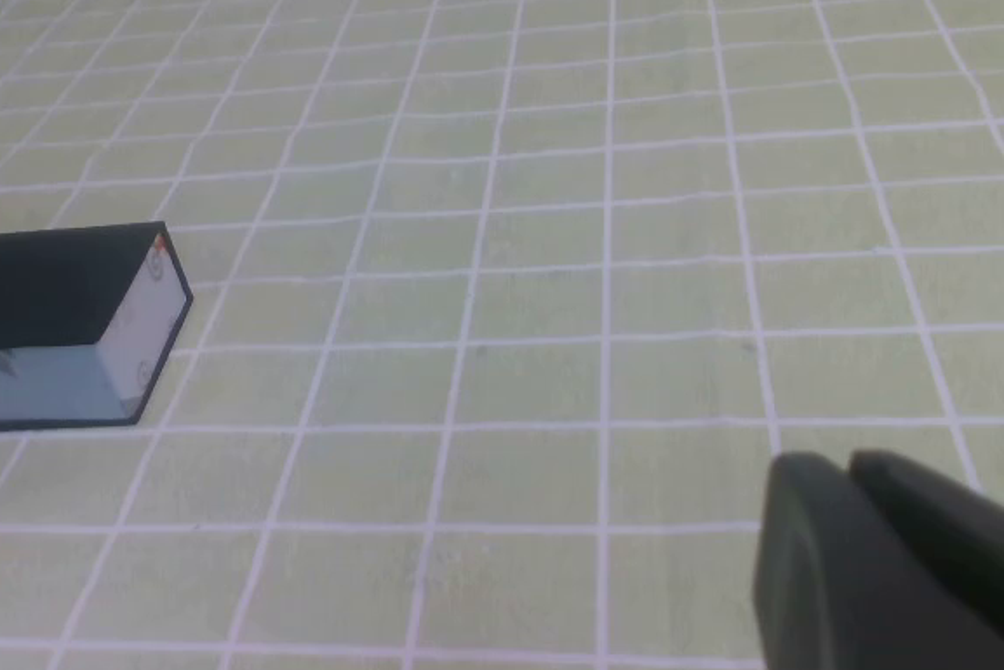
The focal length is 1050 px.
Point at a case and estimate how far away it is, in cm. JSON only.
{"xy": [30, 328], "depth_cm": 34.9}
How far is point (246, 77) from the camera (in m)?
0.56
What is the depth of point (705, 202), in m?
0.41
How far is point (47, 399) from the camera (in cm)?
35.9
